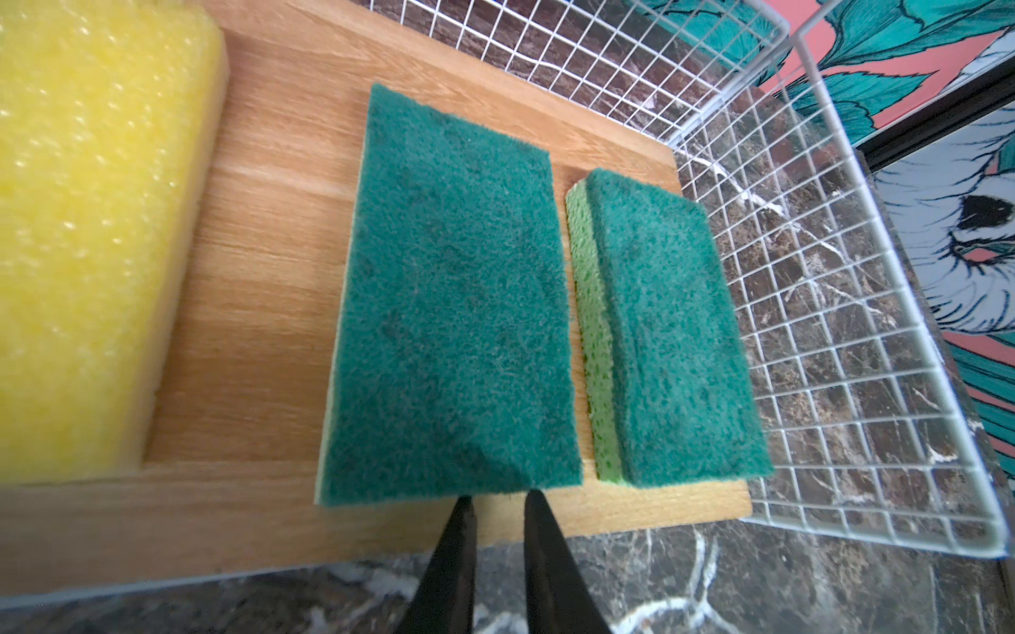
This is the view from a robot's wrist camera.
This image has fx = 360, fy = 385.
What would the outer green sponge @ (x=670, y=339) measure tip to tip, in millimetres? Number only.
114
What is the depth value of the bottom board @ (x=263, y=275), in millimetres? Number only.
103
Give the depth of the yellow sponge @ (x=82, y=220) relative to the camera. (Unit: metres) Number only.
0.074
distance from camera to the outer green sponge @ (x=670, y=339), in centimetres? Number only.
13.6
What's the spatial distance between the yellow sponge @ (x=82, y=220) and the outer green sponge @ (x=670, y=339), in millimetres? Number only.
167
